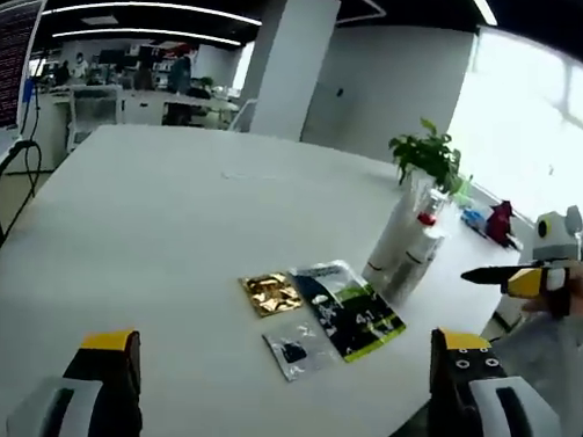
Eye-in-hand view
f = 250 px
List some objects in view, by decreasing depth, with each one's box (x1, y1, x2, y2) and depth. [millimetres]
1. computer monitor: [138, 45, 154, 61]; 2993 mm
2. computer monitor: [99, 50, 125, 65]; 2674 mm
3. green potted plant: [388, 118, 461, 194]; 913 mm
4. gold foil packet: [239, 272, 303, 318]; 299 mm
5. black green packet: [289, 261, 406, 362]; 292 mm
6. clear plastic packet: [263, 321, 338, 381]; 236 mm

